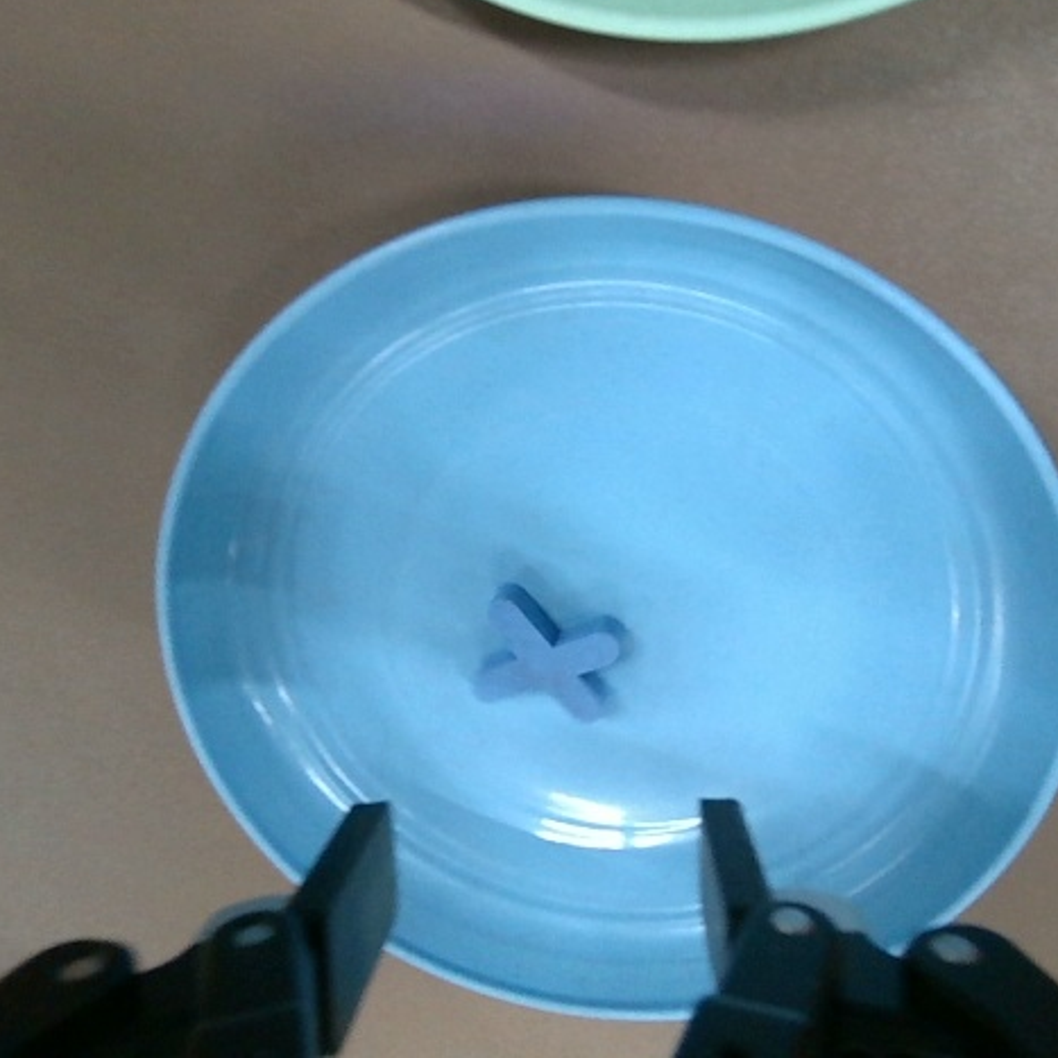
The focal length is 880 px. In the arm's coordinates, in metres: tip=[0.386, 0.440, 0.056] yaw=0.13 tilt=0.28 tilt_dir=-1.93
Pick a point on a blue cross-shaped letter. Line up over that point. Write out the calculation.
Blue cross-shaped letter: at (556, 662)
Going straight down, the gripper lands at: (580, 705)
Offset right in the image ≈ -0.006 m
Offset up in the image ≈ 0.012 m
Image right, in the arm's axes = (cos(yaw), sin(yaw)) = (cos(0.13), sin(0.13)) = (0.992, 0.130)
Image up, in the arm's axes = (-sin(yaw), cos(yaw)) = (-0.130, 0.992)
Move = offset right × image right + offset up × image up = -0.006 × (0.992, 0.130) + 0.012 × (-0.130, 0.992) = (-0.008, 0.011) m
Target = tip + move = (0.386, 0.440) + (-0.008, 0.011) = (0.378, 0.451) m
Distance to move = √((-0.008)² + 0.011²) = 0.014 m
Lined up already (within 0.02 m)? 0.014 < 0.02, so yes
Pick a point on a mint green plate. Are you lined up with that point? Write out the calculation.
Mint green plate: at (676, 5)
Going straight down, the gripper lands at: (580, 705)
Offset right in the image ≈ 0.020 m
Offset up in the image ≈ 0.142 m
Image right, in the arm's axes = (cos(yaw), sin(yaw)) = (cos(0.13), sin(0.13)) = (0.992, 0.130)
Image up, in the arm's axes = (-sin(yaw), cos(yaw)) = (-0.130, 0.992)
Move = offset right × image right + offset up × image up = 0.020 × (0.992, 0.130) + 0.142 × (-0.130, 0.992) = (0.001, 0.143) m
Target = tip + move = (0.386, 0.440) + (0.001, 0.143) = (0.387, 0.583) m
Distance to move = √(0.001² + 0.143²) = 0.143 m
Lined up (within 0.02 m)? 0.143 ≥ 0.02, so no
